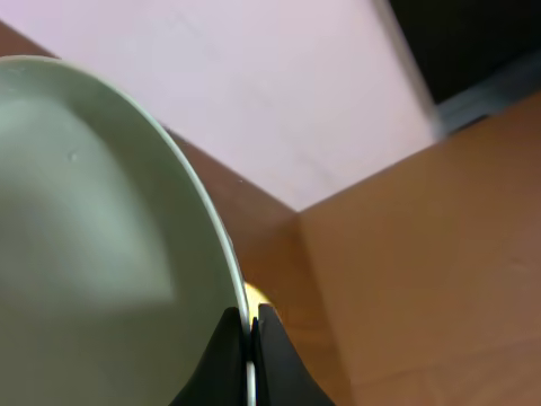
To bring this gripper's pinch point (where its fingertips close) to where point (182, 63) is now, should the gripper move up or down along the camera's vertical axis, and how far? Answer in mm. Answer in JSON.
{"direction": "up", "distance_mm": 239}

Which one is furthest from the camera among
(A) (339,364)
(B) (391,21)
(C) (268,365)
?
(A) (339,364)

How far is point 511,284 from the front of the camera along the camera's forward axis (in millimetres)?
650

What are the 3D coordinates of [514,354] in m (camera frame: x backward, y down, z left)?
(-0.607, 0.239, -0.382)

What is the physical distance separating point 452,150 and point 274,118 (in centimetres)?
40.5

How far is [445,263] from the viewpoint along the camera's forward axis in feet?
2.38

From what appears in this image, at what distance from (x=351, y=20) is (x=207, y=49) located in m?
0.21

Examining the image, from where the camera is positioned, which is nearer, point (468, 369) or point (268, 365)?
point (268, 365)

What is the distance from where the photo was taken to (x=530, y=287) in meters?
0.64

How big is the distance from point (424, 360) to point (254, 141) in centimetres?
50.3

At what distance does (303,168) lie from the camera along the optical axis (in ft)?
2.68

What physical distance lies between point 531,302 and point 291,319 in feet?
1.27

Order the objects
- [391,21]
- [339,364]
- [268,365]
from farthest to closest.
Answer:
[339,364]
[391,21]
[268,365]

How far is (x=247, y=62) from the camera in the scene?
1.815ft

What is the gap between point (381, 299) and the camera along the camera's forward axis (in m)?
0.76

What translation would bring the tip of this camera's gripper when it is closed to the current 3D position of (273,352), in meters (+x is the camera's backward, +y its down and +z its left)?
(0.026, -0.007, -0.009)

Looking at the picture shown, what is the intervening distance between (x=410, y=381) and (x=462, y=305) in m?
0.17

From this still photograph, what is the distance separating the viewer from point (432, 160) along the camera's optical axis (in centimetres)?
82.7

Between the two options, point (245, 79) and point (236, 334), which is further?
point (245, 79)

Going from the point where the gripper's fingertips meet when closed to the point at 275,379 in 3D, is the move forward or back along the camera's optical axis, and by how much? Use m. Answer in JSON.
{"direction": "back", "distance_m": 0.035}

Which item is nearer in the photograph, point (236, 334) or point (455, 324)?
point (236, 334)

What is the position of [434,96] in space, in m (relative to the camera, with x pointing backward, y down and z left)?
(-0.719, -0.202, -0.309)

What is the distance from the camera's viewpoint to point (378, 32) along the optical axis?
56.9cm

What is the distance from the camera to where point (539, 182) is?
0.69m

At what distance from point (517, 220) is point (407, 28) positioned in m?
0.39

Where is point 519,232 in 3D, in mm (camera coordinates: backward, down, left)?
(-675, 52, -433)

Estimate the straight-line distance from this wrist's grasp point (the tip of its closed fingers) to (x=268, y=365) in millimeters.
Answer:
32
